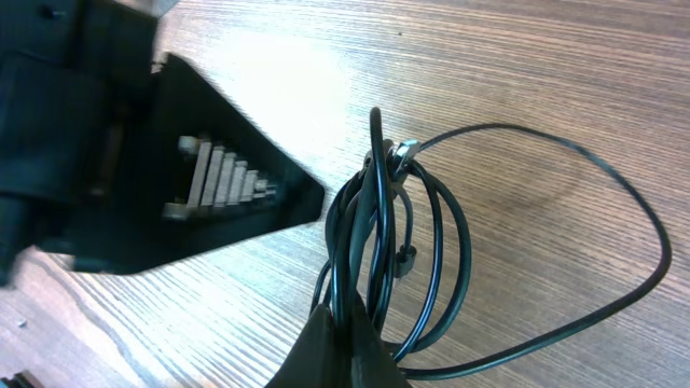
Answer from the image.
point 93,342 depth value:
15 inches
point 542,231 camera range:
9 inches
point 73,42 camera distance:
3 inches
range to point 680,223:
8 inches
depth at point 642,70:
9 inches
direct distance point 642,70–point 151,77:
11 inches
